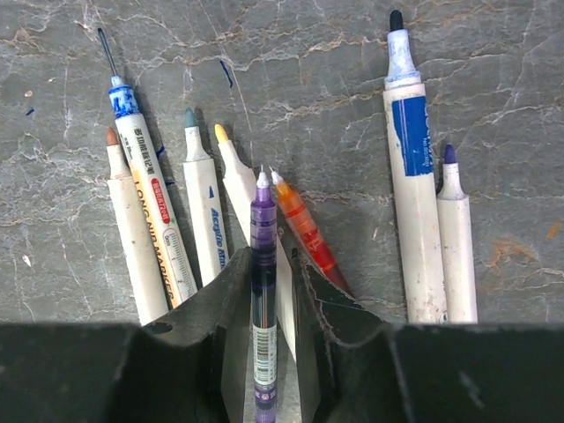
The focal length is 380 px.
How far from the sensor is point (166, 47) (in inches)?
5.88

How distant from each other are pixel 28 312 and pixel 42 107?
97mm

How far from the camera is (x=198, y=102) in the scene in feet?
0.50

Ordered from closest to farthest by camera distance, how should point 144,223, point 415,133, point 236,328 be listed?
point 236,328, point 415,133, point 144,223

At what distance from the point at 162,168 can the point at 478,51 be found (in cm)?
13.1

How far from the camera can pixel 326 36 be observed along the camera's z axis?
0.474 feet

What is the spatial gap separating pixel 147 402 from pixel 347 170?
0.13 meters

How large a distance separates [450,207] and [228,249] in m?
0.09

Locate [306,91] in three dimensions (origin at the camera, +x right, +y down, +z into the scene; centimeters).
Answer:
(0.9, -4.7, 14.9)

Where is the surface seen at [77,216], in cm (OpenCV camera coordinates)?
(-9.1, 0.2, 16.6)

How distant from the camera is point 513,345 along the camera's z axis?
0.109 ft

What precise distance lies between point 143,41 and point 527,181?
161mm

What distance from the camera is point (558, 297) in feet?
0.52

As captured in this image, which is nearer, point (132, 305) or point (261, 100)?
point (261, 100)

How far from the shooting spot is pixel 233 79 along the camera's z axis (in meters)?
0.15

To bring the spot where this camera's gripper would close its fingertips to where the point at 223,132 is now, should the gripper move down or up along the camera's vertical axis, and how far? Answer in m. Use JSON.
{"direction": "up", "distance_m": 0.049}

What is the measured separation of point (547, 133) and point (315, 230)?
9.6 centimetres

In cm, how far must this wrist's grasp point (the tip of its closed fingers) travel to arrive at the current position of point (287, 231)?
1.5

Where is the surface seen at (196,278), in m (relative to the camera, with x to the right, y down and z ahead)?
(-0.037, 0.029, 0.163)

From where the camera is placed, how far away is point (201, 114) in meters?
0.15

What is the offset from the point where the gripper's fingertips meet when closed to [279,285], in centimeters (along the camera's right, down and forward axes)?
(0.3, 1.4, 1.1)

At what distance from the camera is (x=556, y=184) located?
0.491 feet

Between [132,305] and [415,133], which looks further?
[132,305]

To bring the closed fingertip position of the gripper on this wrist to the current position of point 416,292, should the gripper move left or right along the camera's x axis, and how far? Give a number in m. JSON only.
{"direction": "right", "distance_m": 0.057}

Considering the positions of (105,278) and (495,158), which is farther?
(105,278)

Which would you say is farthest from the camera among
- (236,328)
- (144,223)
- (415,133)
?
(144,223)

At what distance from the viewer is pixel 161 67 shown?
0.495ft
